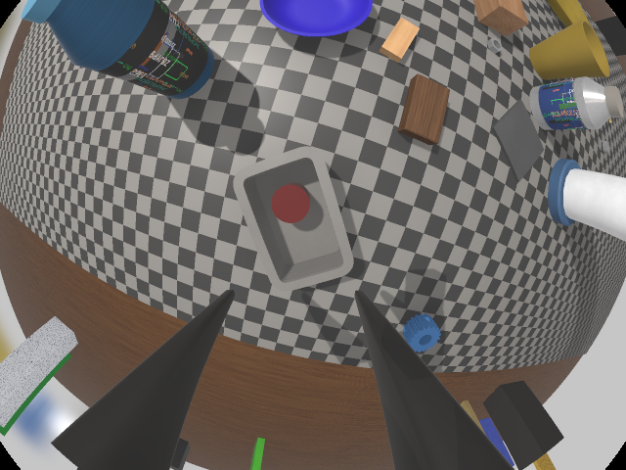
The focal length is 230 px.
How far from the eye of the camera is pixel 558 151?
0.549ft

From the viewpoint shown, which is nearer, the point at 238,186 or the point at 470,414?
the point at 238,186

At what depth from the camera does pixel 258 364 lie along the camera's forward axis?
1.115m

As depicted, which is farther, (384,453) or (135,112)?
(384,453)

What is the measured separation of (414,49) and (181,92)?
0.210 metres

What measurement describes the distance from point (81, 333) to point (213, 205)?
7.592 ft

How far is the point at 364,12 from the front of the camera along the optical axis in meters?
0.126

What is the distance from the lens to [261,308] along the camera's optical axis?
0.224 meters

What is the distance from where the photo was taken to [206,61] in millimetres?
143

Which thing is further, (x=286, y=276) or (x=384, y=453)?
(x=384, y=453)

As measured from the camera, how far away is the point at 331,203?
157 millimetres

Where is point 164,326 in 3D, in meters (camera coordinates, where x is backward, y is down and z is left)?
(-1.060, 0.515, 0.835)

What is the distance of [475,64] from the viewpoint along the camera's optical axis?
14.9cm

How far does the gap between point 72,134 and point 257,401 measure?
1626 millimetres

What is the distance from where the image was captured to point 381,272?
212mm

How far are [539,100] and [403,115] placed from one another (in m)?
0.186

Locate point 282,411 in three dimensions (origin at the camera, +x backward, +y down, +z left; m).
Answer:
(-1.263, 1.202, 0.210)
